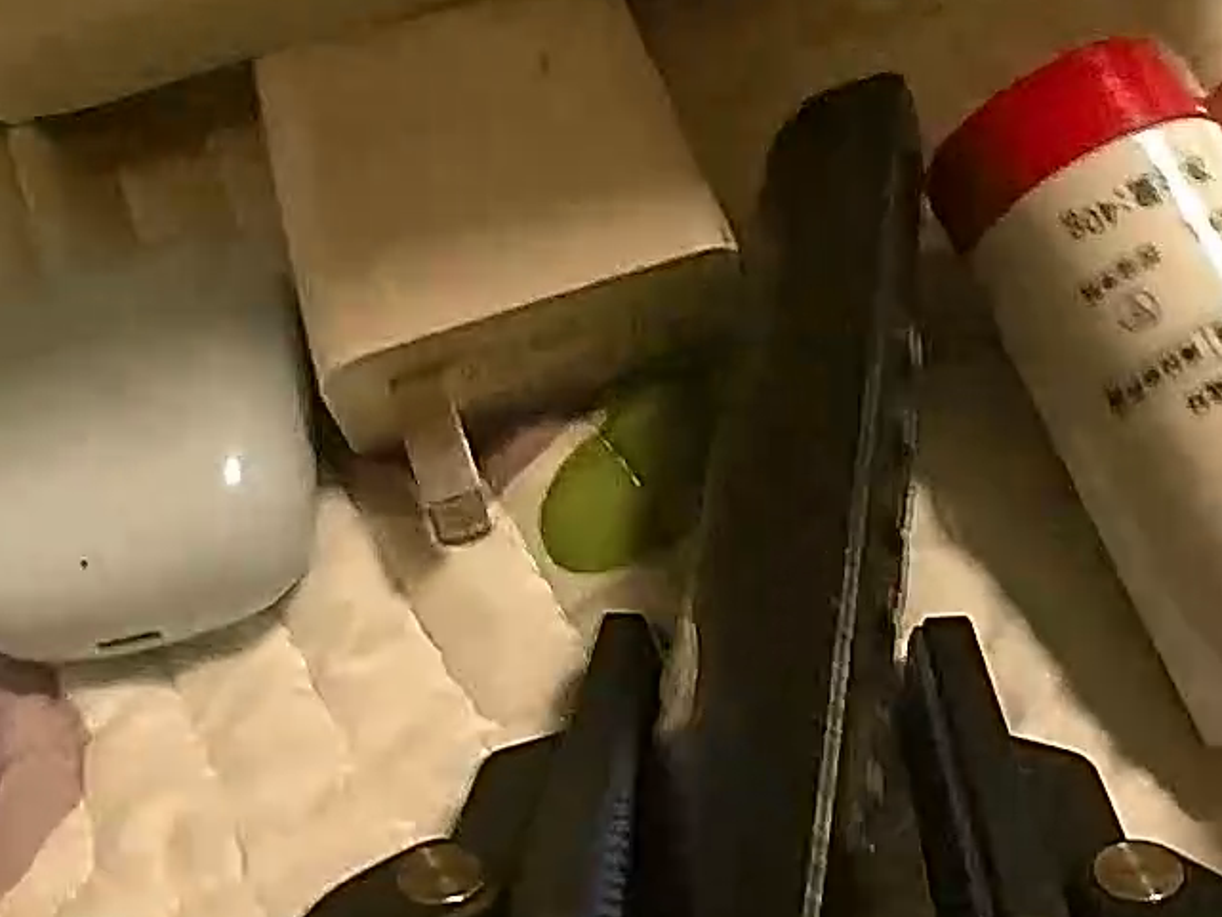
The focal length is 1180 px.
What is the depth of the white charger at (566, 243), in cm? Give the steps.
Actual size ≈ 4.6 cm
Edge pixels: (304, 314), (715, 203)
Size in pixels = sqrt((715 - 304)^2 + (314 - 203)^2) = 426 px
Depth = focal length * actual size / size in pixels = 1180 * 4.6 / 426 = 12.7 cm
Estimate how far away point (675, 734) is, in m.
0.094
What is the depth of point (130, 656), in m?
0.114
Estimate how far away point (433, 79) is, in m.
0.129
